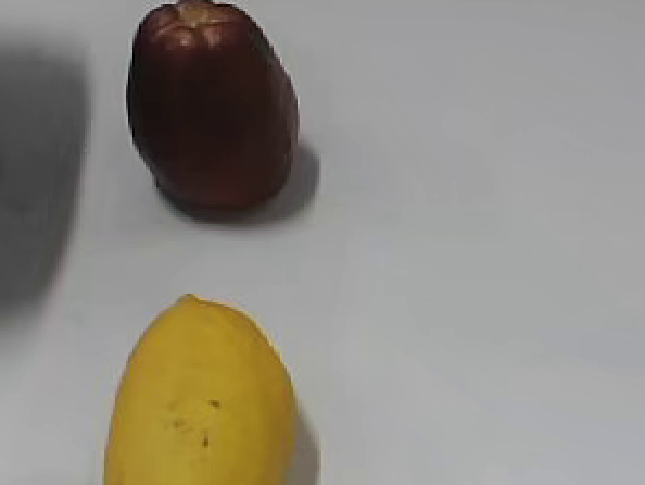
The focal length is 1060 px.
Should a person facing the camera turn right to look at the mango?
yes
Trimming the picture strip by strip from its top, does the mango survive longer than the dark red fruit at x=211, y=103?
yes
